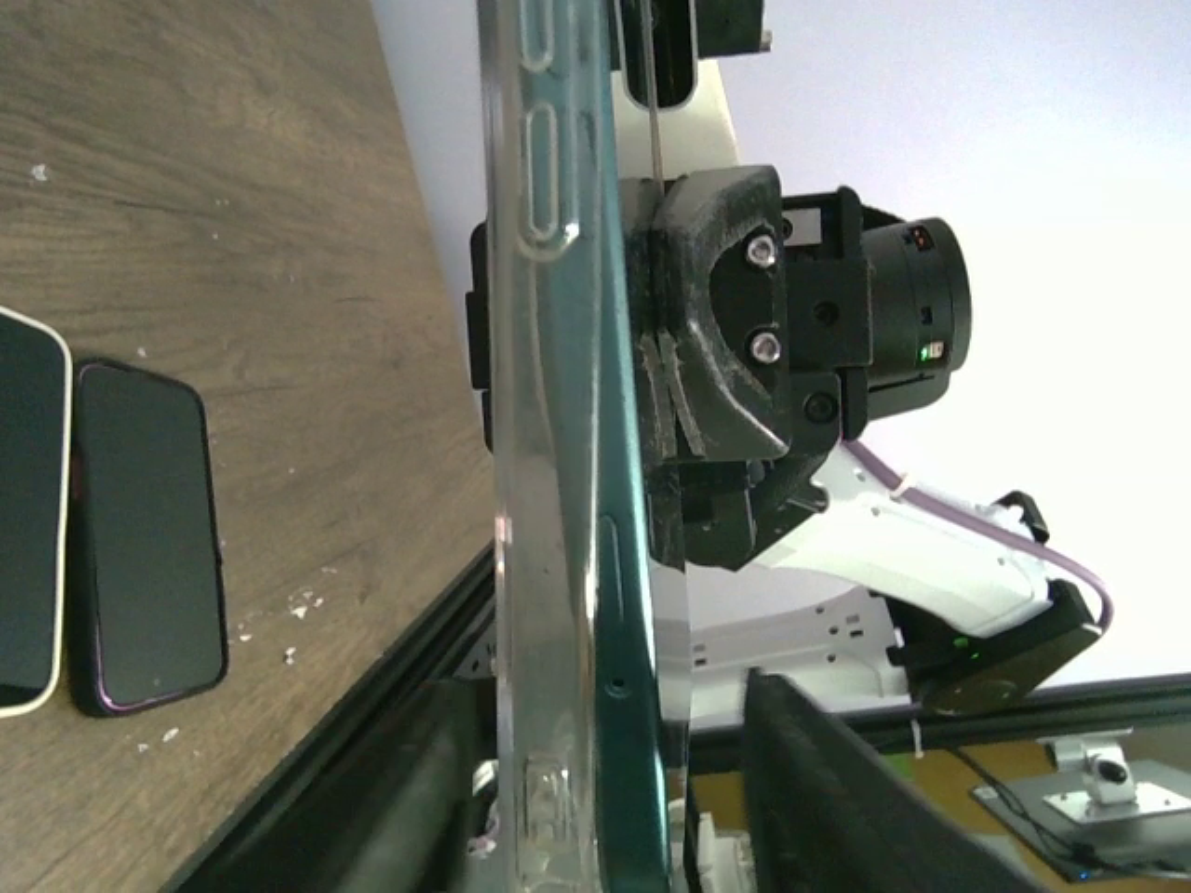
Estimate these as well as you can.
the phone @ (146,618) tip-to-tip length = 15.1 cm
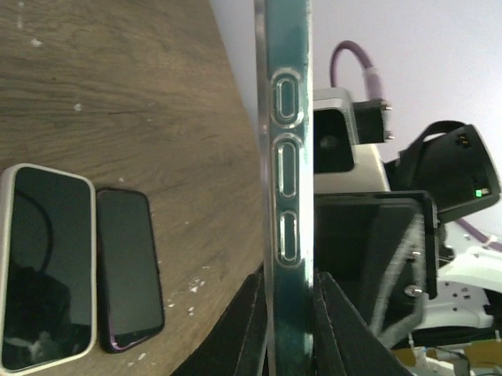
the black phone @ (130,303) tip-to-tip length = 15.3 cm
